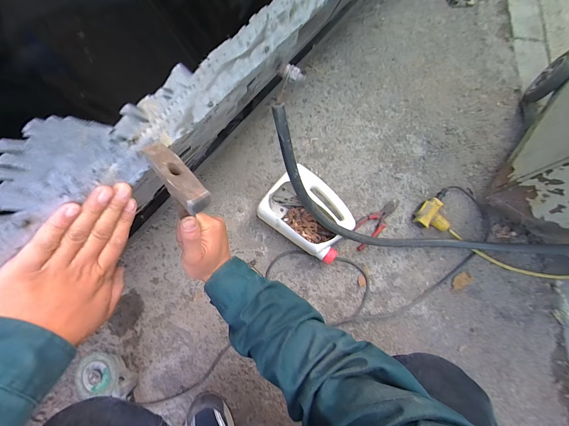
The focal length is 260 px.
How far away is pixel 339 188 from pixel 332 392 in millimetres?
532

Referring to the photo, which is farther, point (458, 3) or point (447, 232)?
point (458, 3)

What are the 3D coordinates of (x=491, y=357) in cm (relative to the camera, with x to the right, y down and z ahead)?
(52.0, 36.3, 65.8)

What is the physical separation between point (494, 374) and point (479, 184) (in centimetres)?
49.8

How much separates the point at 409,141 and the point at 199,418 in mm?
902

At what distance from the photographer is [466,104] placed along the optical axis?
847 mm

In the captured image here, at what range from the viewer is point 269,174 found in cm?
76.0

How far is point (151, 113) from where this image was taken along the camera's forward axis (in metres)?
0.264

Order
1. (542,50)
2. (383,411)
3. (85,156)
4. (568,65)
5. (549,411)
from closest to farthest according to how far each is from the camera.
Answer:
(85,156), (383,411), (549,411), (568,65), (542,50)

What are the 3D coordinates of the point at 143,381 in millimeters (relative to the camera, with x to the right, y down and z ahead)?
(-338, 407, 631)

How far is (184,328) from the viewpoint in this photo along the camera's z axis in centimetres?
65.6

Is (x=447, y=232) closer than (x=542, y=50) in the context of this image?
Yes

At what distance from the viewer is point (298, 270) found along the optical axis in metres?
0.698

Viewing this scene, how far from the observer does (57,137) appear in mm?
208

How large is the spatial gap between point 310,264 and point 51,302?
0.543 metres

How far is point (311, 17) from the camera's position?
374mm

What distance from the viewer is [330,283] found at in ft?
2.265

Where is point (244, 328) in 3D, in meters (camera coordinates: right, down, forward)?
(-0.055, 0.161, 0.366)

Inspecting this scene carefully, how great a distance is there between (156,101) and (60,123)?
0.085m

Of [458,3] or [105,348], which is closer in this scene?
[105,348]

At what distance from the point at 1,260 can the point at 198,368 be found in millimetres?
532

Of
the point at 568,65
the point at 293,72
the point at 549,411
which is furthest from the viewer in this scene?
the point at 568,65

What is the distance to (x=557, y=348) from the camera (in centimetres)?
66.3
